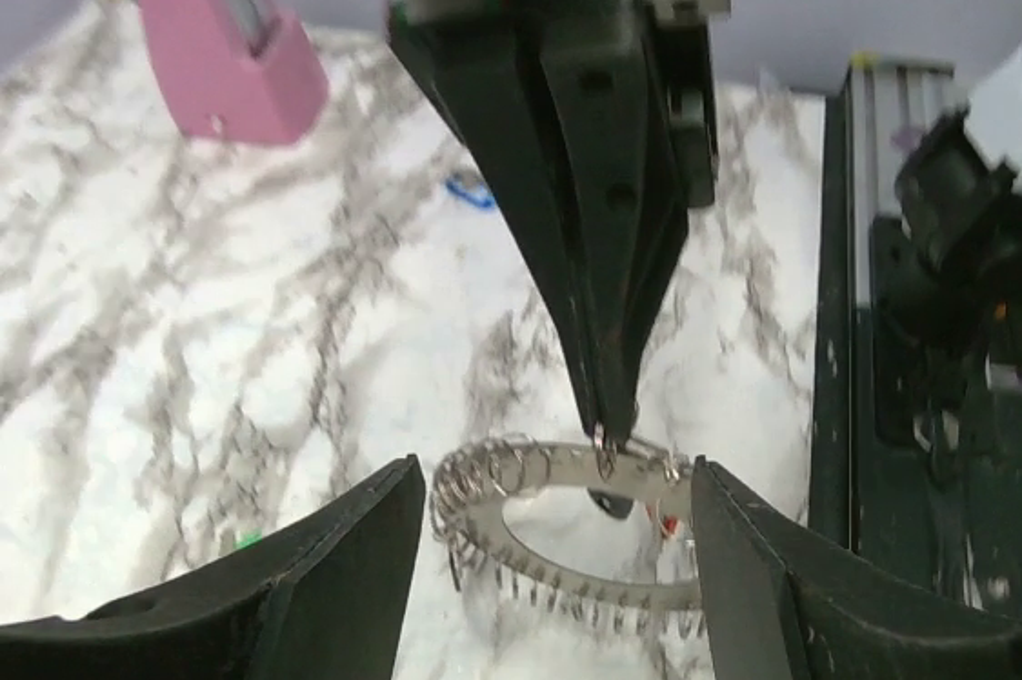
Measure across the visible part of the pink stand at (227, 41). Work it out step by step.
Physical size ≈ 11.4 cm
Edges: (149, 58), (301, 25)
Size in the image = sqrt((301 - 149)^2 + (58 - 25)^2) = 156 px
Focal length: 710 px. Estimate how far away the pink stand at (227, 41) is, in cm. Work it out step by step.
Distance = focal length * physical size / size in the image = 710 * 11.4 / 156 = 51.9 cm
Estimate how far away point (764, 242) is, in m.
0.530
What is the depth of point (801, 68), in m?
0.663
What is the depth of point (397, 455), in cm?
42.6
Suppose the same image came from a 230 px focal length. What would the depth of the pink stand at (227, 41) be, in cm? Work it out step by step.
Distance = focal length * physical size / size in the image = 230 * 11.4 / 156 = 16.8 cm
